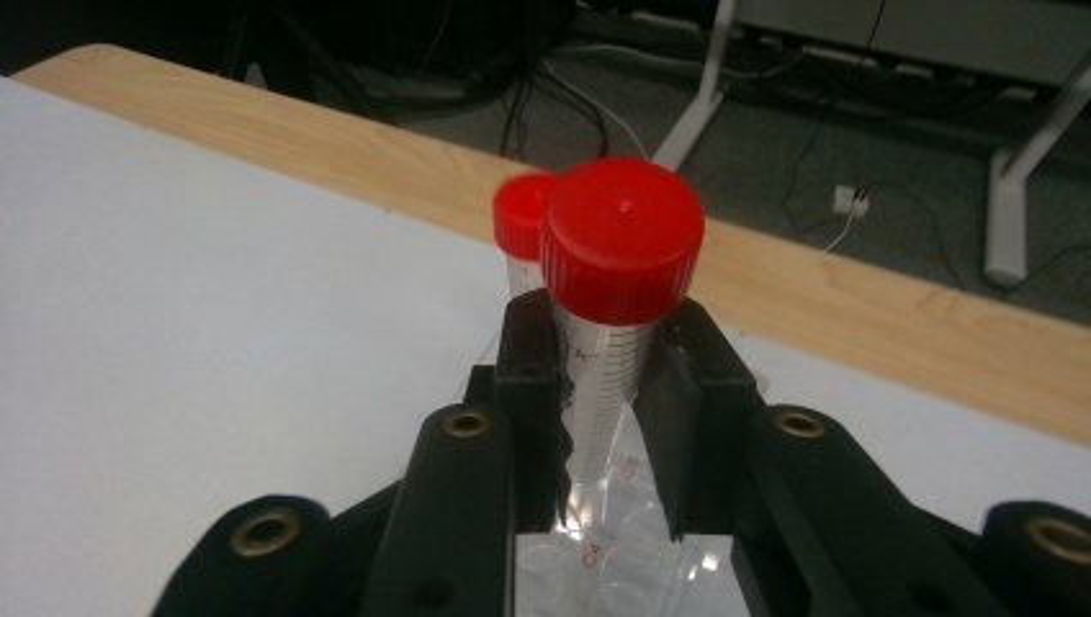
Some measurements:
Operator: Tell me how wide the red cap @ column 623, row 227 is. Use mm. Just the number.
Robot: 17
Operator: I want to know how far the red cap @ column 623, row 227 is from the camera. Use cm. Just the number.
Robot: 5.8
